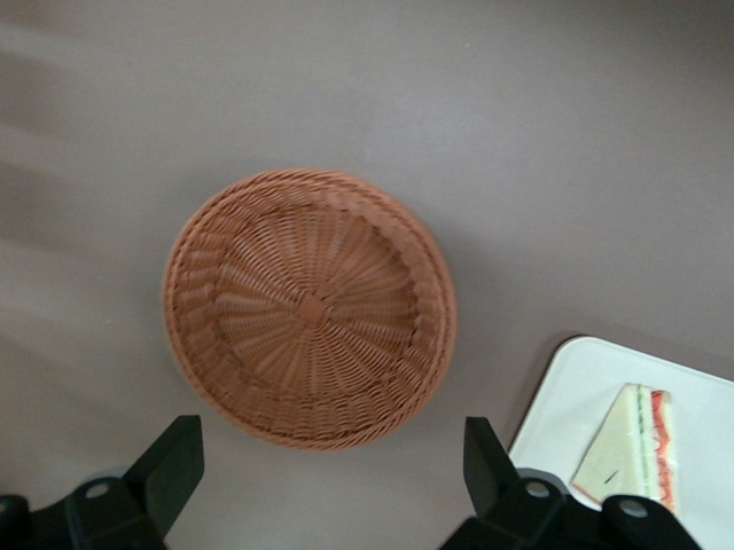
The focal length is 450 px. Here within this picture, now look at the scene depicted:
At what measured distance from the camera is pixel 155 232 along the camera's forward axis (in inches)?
19.13

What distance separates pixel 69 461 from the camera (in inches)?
22.32

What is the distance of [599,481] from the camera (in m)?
0.489

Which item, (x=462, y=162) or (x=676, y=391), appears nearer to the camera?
(x=462, y=162)

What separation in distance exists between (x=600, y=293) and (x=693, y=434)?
0.666 feet

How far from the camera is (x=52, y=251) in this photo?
500 mm

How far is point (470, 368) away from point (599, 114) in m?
0.290

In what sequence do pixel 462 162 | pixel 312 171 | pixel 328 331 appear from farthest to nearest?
pixel 328 331 > pixel 462 162 > pixel 312 171

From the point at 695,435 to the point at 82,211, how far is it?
0.730m

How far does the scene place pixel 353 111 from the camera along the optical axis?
0.442m

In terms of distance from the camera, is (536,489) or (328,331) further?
(328,331)

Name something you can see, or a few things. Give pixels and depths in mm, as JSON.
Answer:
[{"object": "sandwich", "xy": [633, 445], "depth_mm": 452}, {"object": "basket", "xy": [311, 303], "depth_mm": 478}, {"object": "tray", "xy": [568, 395], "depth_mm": 497}]

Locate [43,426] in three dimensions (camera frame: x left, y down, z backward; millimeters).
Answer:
(412, 184, -557)

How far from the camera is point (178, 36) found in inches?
17.19

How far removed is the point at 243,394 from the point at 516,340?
0.306m

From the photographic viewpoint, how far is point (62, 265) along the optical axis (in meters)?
0.504

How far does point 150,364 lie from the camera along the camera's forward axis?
1.726 ft

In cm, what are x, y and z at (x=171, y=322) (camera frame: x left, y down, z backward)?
(20.2, 4.2, -45.0)
